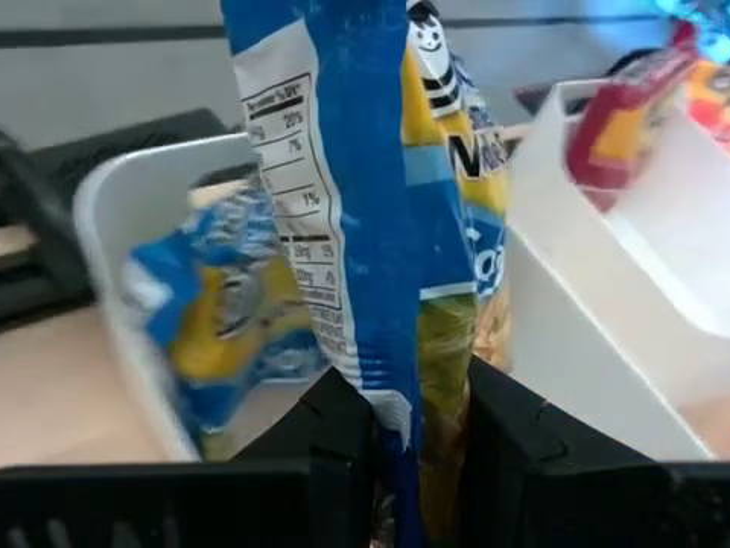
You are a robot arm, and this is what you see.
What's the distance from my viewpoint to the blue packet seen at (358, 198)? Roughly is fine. 0.07 m
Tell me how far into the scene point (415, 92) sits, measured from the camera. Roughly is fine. 0.07 m
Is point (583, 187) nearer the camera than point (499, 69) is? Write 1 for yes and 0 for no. 1
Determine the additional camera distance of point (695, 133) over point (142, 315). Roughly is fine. 0.19 m
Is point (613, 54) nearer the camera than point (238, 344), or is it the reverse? point (238, 344)
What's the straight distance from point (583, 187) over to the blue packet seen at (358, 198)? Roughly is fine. 0.25 m
